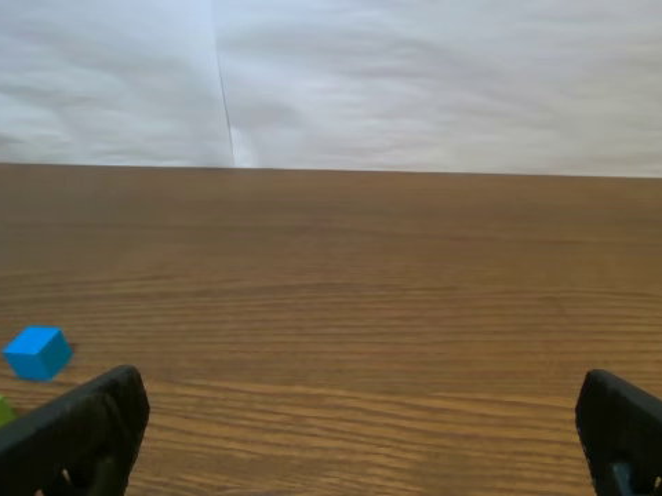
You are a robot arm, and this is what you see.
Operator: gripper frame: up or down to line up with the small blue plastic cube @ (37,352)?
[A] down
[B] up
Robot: A
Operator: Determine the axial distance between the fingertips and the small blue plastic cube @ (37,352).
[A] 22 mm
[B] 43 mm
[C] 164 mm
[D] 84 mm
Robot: C
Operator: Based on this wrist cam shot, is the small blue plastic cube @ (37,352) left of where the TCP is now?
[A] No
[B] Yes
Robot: B
